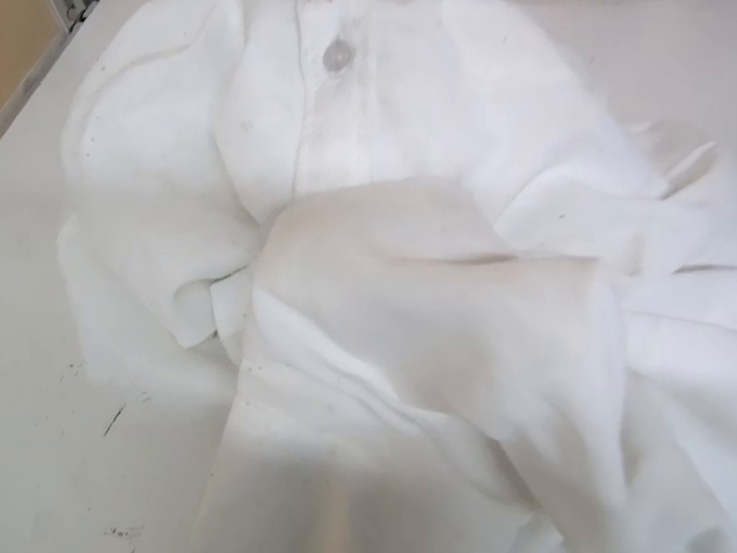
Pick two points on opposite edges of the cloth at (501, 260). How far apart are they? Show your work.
True size ≈ 19.7 cm
Endpoints: (236, 376), (728, 161)
Apparent size = √((728 - 236)² + (376 - 161)²) = 537 px
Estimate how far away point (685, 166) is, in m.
0.211
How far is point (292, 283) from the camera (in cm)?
15.7
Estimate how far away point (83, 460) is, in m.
0.218
